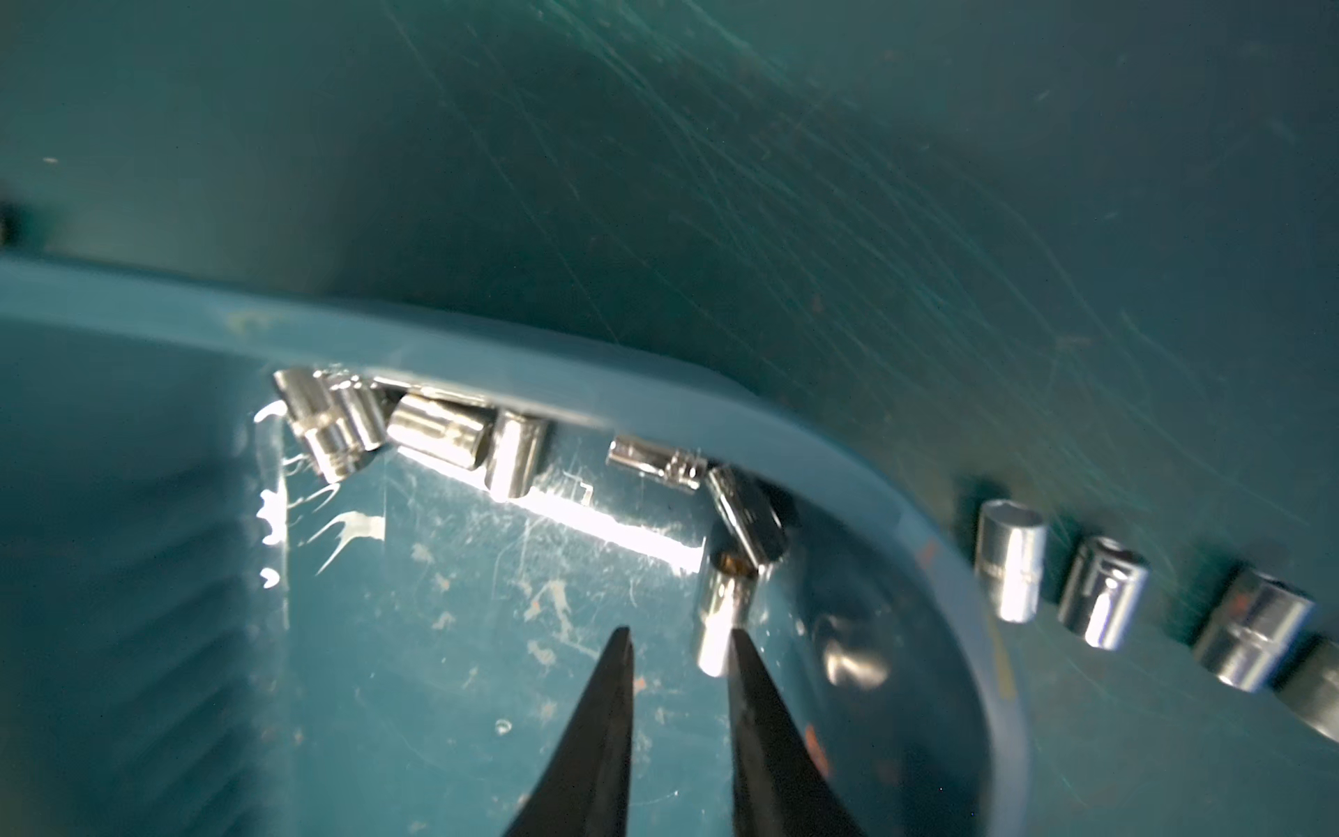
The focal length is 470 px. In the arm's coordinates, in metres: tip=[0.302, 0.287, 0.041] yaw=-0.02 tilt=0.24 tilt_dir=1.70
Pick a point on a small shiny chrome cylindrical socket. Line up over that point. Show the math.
Small shiny chrome cylindrical socket: at (725, 609)
Where the gripper would land: (672, 596)
Error right in the picture: about 0.013 m
Error up in the picture: about 0.001 m
Picture right, in the arm's axes = (cos(yaw), sin(yaw)) = (cos(-0.02), sin(-0.02)) = (1.000, -0.020)
Picture up, in the arm's axes = (-sin(yaw), cos(yaw)) = (0.020, 1.000)
Move = error right * picture right + error up * picture up = 0.013 * (1.000, -0.020) + 0.001 * (0.020, 1.000) = (0.013, 0.001) m
New position = tip + move = (0.302, 0.287) + (0.013, 0.001) = (0.315, 0.288) m
Distance to move = sqrt(0.013^2 + 0.001^2) = 0.013 m
Lined up already (within 0.02 m)? 0.013 < 0.02, so yes
